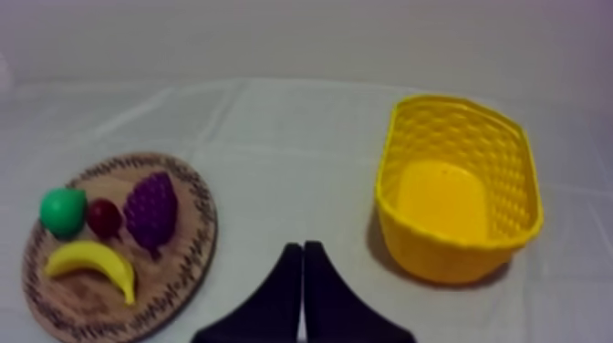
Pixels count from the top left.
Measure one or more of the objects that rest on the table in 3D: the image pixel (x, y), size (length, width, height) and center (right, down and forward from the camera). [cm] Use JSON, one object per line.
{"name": "yellow plastic basket", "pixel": [457, 194], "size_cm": [22.8, 18.2, 10.7], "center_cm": [17.5, 2.0, 39.4]}

